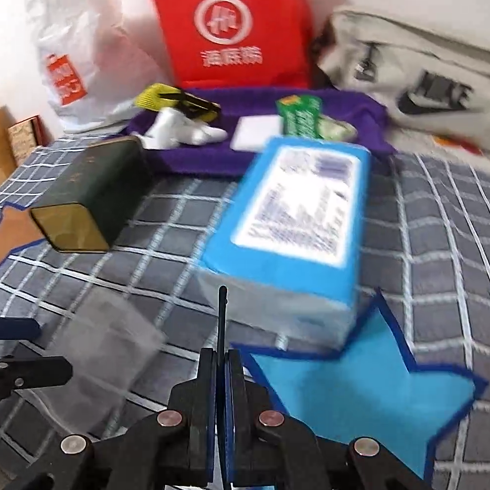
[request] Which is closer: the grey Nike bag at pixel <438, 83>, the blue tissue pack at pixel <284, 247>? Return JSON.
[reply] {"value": "blue tissue pack"}
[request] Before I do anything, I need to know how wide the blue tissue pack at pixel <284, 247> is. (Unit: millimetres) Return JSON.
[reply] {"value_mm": 85}
